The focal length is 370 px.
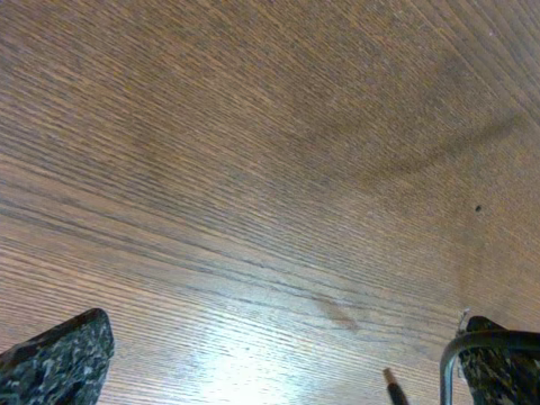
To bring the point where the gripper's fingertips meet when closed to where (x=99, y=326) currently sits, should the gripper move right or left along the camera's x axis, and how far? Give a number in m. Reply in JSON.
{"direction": "left", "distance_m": 0.047}

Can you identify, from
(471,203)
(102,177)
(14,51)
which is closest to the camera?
(14,51)

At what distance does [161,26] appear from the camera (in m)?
0.143

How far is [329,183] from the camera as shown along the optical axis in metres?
0.187

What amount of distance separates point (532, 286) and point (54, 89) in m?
0.337

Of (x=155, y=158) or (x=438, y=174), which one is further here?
(x=438, y=174)

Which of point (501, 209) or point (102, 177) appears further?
point (501, 209)

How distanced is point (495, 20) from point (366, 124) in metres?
0.096

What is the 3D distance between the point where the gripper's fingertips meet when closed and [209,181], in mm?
90

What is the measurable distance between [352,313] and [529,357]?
0.155 m

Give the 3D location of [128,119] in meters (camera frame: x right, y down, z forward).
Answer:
(-0.056, -0.033, 0.149)

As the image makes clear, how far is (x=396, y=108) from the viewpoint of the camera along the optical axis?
0.187 m

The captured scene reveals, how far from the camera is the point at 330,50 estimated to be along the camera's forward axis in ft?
0.547

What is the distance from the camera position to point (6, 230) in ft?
0.480

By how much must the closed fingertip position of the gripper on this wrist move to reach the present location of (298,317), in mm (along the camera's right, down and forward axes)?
(11, 31, 111)

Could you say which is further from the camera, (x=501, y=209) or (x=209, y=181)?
(x=501, y=209)

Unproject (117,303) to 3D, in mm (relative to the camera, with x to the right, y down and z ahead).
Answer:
(-69, 46, 169)

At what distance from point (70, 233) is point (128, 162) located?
0.123 feet

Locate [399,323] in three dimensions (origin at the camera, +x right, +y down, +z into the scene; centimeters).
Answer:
(8.6, 8.0, 23.6)

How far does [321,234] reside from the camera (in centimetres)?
19.5

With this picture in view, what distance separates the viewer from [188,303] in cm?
18.1

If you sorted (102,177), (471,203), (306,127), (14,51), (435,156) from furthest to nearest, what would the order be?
(471,203) → (435,156) → (306,127) → (102,177) → (14,51)

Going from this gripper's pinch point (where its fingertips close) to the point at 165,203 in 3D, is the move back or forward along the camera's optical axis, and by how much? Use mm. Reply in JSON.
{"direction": "forward", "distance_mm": 68}

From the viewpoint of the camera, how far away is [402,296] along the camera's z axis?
9.02 inches

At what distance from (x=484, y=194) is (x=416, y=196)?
5.6 centimetres

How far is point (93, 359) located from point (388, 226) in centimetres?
16.5

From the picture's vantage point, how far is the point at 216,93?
157mm
